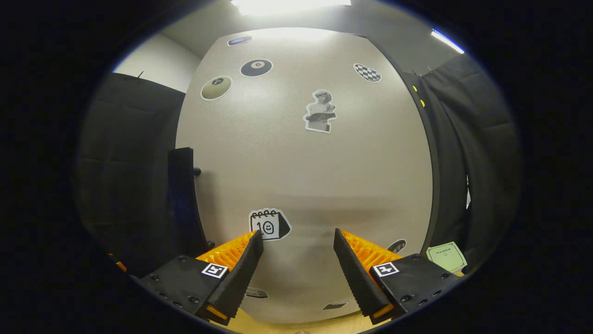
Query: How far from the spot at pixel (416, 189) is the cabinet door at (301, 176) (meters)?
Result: Straight line: 0.167 m.
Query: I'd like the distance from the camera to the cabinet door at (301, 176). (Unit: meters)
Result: The camera is 0.144 m from the cabinet door at (301, 176).
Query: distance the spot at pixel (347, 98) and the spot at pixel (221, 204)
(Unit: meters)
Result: About 0.201 m apart.
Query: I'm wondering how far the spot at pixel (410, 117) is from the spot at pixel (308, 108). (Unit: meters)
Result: Approximately 0.167 m.
